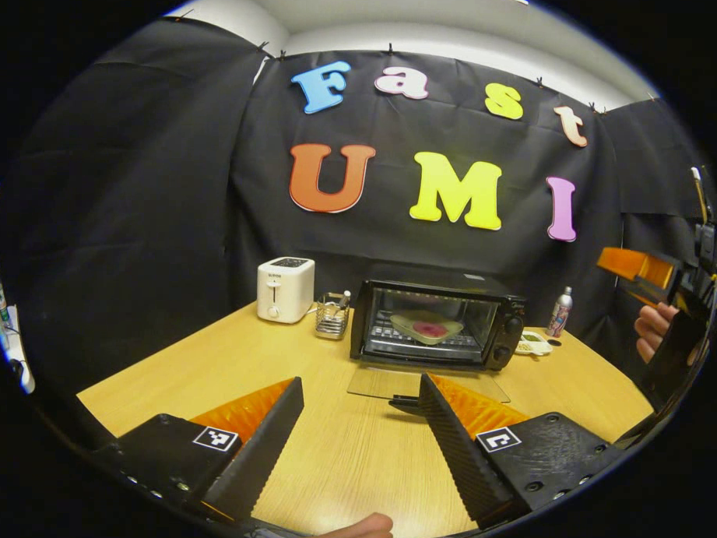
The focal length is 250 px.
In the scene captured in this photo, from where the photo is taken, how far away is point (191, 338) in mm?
427

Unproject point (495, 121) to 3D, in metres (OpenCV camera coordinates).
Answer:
(0.518, -0.652, 0.685)

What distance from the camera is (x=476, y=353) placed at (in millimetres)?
411

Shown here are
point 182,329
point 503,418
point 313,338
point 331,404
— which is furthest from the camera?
point 182,329

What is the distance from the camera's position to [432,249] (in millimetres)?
745

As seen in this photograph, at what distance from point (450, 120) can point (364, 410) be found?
3.264ft

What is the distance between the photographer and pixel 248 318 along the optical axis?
0.574 m

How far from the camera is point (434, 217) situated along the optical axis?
742 mm

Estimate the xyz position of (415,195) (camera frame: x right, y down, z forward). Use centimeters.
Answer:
(17.9, -26.4, 74.3)

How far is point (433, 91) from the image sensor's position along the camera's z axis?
692 millimetres

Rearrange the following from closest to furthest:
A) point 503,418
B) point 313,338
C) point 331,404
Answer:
point 503,418
point 331,404
point 313,338

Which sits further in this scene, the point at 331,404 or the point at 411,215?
the point at 411,215

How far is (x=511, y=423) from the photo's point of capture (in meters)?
0.070

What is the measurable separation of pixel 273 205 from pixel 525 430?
860 mm

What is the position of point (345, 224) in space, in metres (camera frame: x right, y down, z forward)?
(-0.042, -0.159, 0.771)

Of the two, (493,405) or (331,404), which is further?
(331,404)

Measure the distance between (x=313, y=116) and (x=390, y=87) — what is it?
333 mm

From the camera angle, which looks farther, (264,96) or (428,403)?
(264,96)

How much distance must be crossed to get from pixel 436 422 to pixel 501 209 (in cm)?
81.8

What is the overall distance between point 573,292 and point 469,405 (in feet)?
3.184

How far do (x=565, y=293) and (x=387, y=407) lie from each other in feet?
2.040

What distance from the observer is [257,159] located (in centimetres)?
73.4

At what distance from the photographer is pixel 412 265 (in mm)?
756
